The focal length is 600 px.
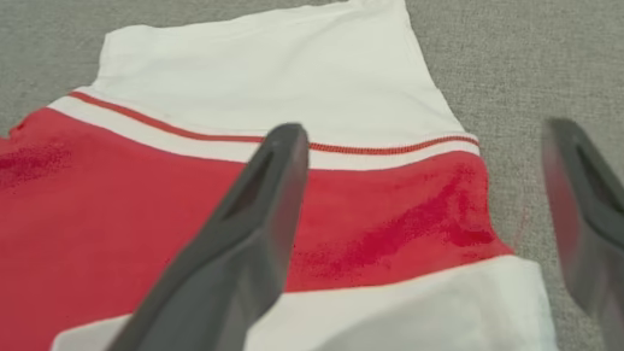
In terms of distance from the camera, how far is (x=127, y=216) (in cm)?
21.1

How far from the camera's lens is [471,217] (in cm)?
18.0

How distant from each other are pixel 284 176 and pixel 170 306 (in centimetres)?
2.8

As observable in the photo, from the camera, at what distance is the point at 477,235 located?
0.588ft

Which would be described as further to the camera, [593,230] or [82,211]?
[82,211]

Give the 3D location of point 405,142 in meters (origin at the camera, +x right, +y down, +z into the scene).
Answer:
(0.034, -0.011, 0.213)

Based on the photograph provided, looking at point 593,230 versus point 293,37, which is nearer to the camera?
point 593,230

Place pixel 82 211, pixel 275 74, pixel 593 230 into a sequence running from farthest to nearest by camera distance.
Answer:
1. pixel 275 74
2. pixel 82 211
3. pixel 593 230

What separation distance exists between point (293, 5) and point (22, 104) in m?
0.129

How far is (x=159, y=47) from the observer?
0.278m

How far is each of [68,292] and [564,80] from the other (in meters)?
0.194

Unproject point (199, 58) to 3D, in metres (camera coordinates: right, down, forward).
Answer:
(-0.049, -0.052, 0.269)

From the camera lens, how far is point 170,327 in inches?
2.89

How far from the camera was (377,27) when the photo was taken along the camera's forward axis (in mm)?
257

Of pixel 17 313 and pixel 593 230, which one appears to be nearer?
pixel 593 230

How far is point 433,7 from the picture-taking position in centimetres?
28.2

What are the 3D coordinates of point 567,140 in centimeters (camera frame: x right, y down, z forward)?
(4.2, -0.5, 9.3)

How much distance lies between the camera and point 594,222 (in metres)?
0.079

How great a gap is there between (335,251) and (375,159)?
0.039m

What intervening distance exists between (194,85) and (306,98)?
1.99 inches

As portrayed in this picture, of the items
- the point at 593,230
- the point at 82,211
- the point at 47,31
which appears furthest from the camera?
the point at 47,31

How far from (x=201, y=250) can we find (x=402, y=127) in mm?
146

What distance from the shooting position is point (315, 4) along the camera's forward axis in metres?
0.299
